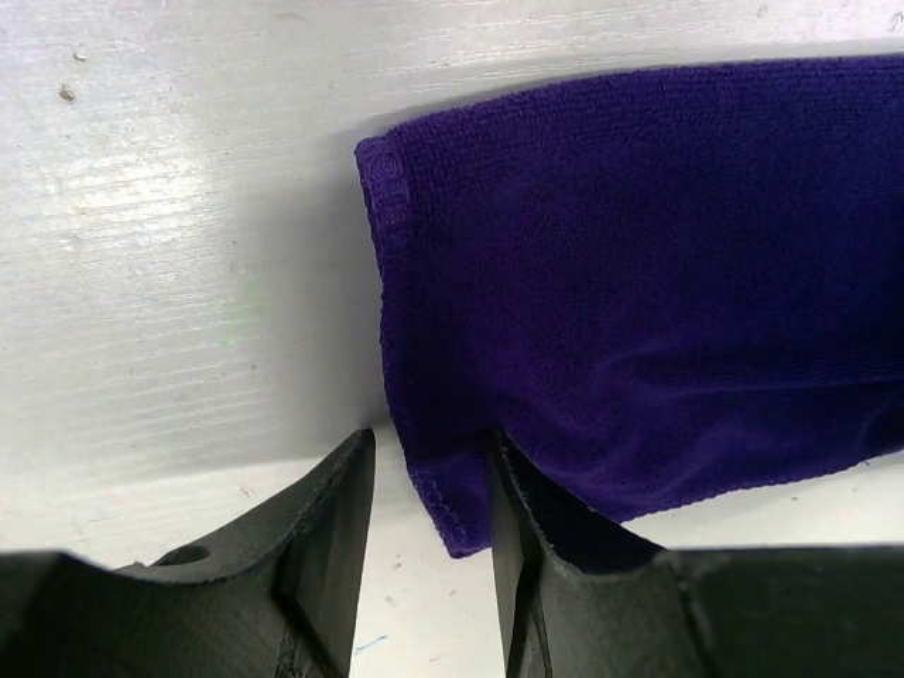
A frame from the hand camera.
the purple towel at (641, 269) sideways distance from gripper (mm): 52 to the right
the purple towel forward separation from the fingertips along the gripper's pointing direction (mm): 21
